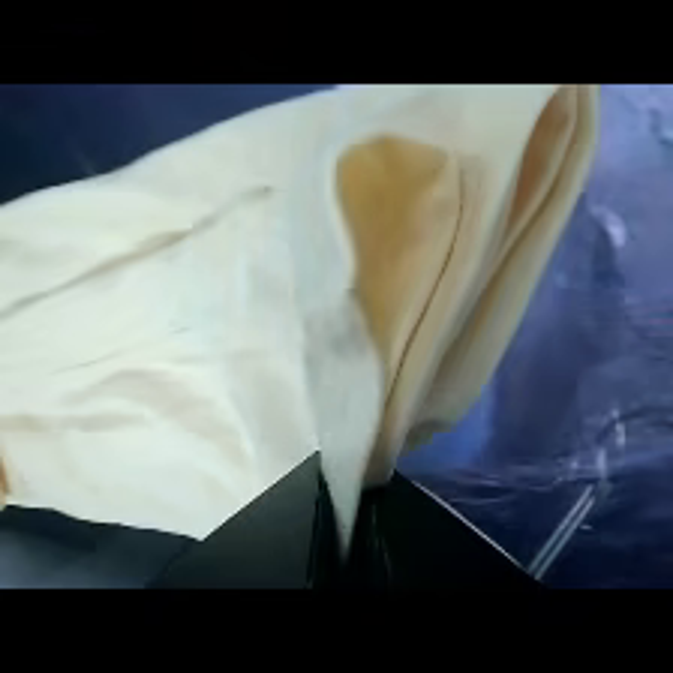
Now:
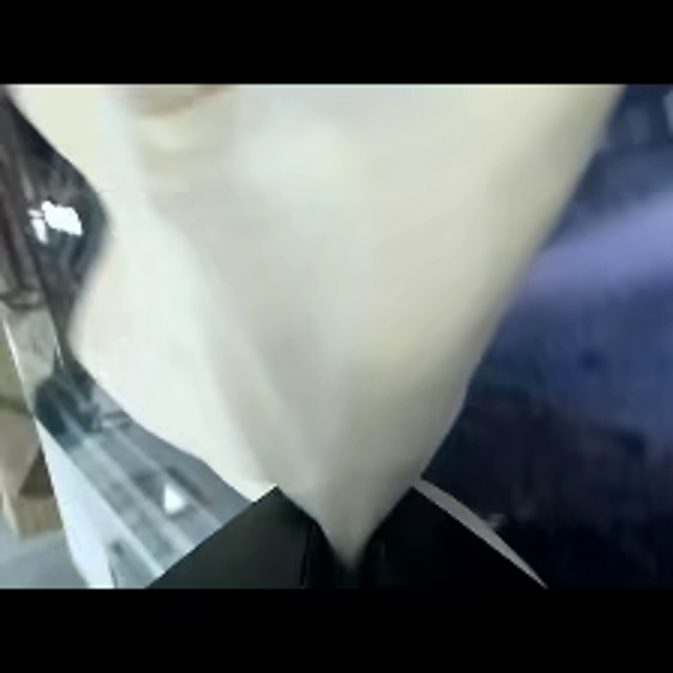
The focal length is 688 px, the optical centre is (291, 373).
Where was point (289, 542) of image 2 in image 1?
on the gripper
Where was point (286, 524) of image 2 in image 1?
on the gripper
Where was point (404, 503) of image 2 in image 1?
on the gripper
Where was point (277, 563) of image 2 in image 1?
on the gripper
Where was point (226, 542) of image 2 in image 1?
on the gripper
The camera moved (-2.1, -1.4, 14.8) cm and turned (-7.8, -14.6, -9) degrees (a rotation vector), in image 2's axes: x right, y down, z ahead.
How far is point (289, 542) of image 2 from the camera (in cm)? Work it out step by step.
Same point in image 1: it moves with the camera, so can't triangulate
Depth ≈ 12.0 cm
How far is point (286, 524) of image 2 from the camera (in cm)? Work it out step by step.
Same point in image 1: it moves with the camera, so can't triangulate
Depth ≈ 12.5 cm
